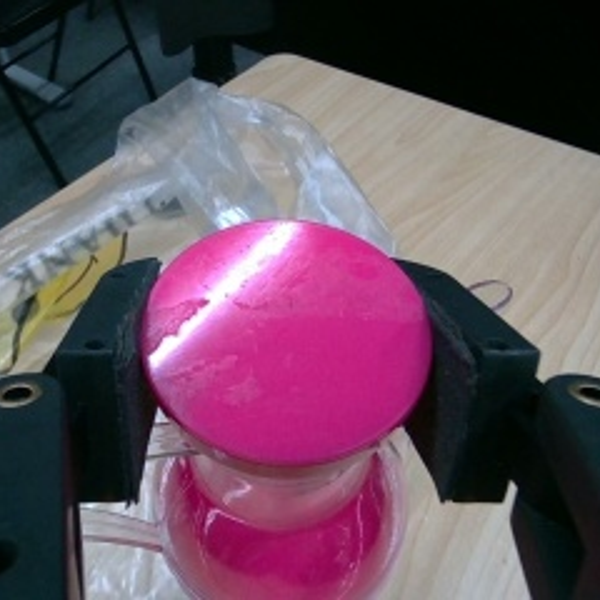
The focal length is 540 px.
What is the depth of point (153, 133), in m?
0.312
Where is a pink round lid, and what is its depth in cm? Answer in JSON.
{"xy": [283, 336], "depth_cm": 8.5}
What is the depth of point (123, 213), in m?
0.311
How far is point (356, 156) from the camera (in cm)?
45.7
